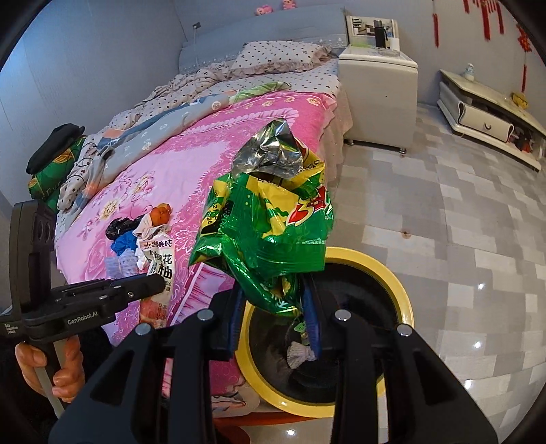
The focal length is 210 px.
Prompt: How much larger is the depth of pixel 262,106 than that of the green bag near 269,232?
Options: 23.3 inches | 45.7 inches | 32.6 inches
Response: 23.3 inches

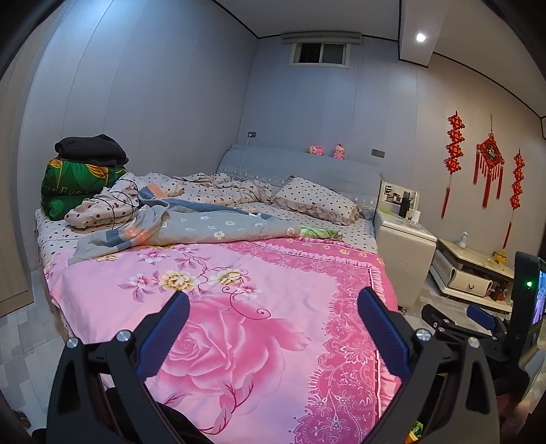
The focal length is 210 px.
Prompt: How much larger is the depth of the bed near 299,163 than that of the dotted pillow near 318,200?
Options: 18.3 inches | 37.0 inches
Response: 18.3 inches

